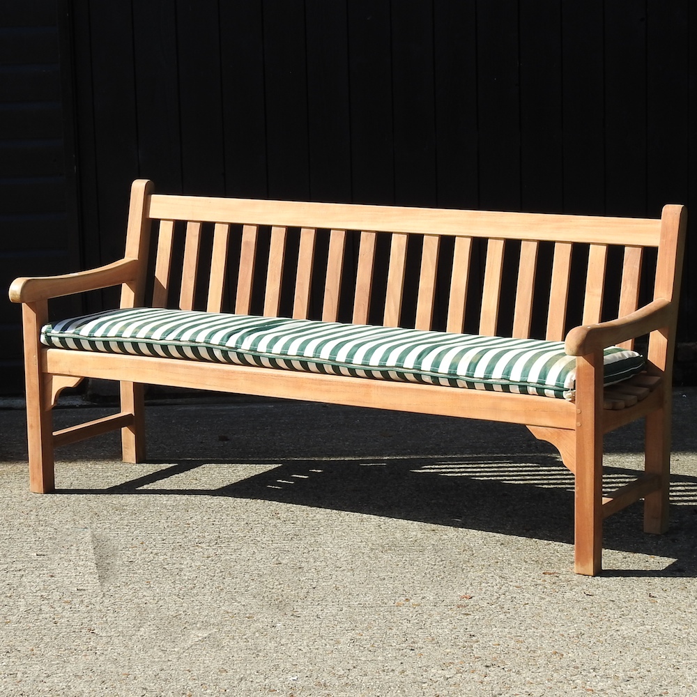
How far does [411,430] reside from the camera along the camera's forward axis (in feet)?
15.8

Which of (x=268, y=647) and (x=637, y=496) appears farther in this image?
(x=637, y=496)

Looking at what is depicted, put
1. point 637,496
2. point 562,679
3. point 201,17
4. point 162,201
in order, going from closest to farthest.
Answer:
point 562,679, point 637,496, point 162,201, point 201,17

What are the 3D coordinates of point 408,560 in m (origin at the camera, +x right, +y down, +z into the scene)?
(0.17, 0.60, 3.26)

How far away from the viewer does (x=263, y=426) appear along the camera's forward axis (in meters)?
4.96

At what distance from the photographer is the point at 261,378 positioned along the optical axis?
3.53m

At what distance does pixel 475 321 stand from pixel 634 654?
10.00 ft

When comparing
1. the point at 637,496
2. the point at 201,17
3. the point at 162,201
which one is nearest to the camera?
the point at 637,496

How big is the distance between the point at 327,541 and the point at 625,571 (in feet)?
2.83

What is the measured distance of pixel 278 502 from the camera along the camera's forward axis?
382 centimetres

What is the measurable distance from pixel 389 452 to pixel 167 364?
1126 millimetres

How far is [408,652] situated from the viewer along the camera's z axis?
2.65 m

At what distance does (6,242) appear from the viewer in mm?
5477

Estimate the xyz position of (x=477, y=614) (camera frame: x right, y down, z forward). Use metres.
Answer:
(0.32, 0.66, 2.87)

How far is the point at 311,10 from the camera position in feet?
17.4

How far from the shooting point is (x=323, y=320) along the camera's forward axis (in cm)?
390

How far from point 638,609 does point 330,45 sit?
10.8ft

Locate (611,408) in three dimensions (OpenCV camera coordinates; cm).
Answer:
(72, 16, 315)

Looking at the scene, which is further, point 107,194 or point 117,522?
point 107,194

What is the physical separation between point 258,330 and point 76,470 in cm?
105

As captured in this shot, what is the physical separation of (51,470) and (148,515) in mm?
477

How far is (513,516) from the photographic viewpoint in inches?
144

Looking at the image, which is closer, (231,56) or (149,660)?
(149,660)
